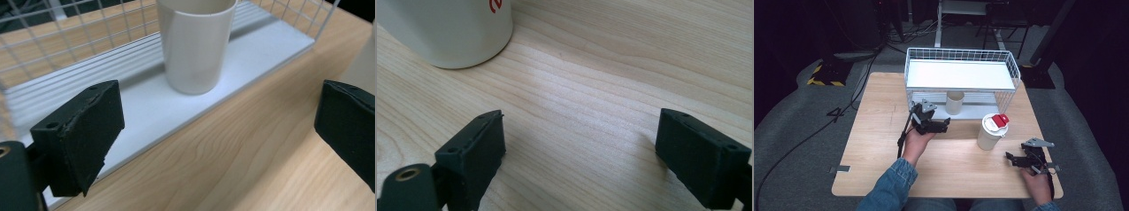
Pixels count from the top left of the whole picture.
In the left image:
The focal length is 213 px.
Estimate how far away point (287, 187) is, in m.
0.204
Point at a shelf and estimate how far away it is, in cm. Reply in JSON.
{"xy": [143, 108], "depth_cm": 22.9}
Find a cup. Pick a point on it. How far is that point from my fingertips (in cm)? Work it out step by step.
Where the fingertips would meet: at (222, 97), depth ≈ 11.2 cm
Cup: at (194, 35), depth ≈ 17.9 cm
Ahead = object depth - fingertip depth = 17.9 - 11.2 = 6.7 cm
Right of the fingertips ≈ -1.8 cm
Down from the fingertips ≈ -5.1 cm
Straight-line distance = √(ahead² + right² + down²) = √(6.7² + (-1.8)² + (-5.1)²) = 8.6 cm
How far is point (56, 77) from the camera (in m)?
0.247
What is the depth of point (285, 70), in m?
0.311
